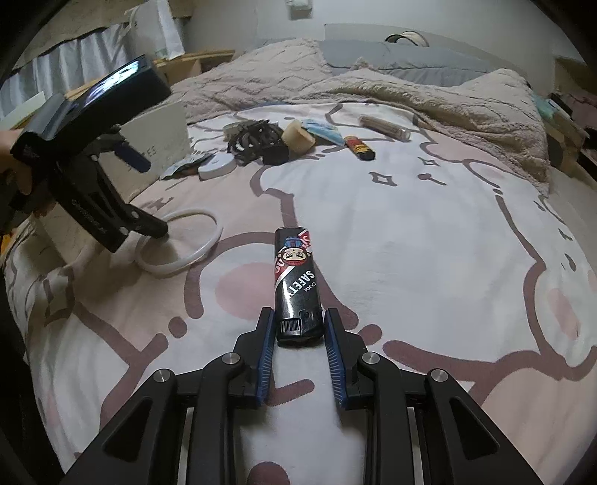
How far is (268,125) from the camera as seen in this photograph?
28.6 centimetres

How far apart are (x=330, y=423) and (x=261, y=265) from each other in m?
0.102

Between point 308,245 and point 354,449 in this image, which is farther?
point 308,245

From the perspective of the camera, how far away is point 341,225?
0.169m

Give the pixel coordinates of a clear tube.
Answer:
(384, 126)

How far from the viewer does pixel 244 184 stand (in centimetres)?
23.1

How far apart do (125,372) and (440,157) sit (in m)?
0.400

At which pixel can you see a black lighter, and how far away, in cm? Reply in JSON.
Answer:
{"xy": [294, 276], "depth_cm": 12.7}

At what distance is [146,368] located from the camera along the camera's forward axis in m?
0.091

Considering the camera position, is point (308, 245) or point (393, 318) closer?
point (393, 318)

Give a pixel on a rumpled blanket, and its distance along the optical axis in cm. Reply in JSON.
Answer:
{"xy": [410, 89], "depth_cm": 37.1}

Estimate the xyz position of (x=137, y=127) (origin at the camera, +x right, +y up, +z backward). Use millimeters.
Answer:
(-235, 188, -231)

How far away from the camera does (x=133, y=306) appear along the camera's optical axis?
12.5cm

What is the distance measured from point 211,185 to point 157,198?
7.8 cm

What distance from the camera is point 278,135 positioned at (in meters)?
0.294

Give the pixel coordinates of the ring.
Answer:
(163, 269)

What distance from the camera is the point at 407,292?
0.120 m

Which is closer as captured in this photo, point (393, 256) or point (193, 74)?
point (393, 256)

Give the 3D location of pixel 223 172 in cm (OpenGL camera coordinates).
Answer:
(-9.7, 10.6, -26.4)

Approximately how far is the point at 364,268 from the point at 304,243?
4.1 cm

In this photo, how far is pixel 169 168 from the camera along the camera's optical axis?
29.3 centimetres
